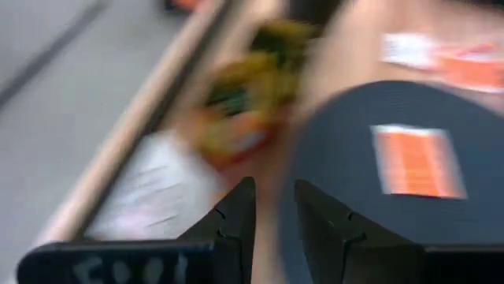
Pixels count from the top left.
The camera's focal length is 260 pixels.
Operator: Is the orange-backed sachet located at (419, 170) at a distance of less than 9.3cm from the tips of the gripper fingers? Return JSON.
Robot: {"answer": false}
